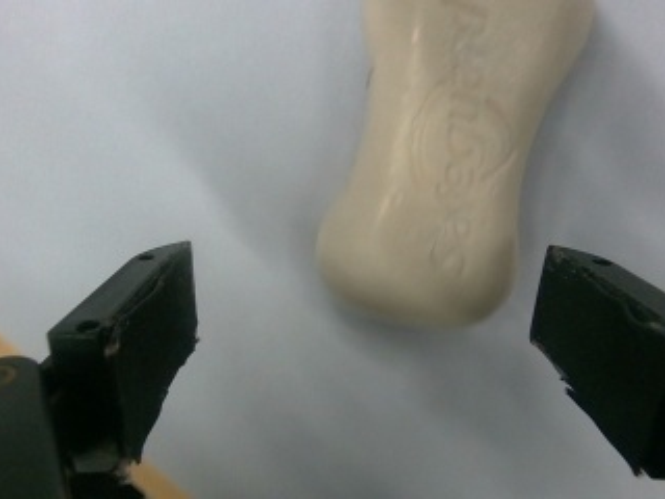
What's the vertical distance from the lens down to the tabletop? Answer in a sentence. The camera is at 13.4 cm.
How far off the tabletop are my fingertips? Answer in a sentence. The tips are 2.7 cm up.
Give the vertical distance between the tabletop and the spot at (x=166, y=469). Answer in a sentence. Its height is 0.0 cm.
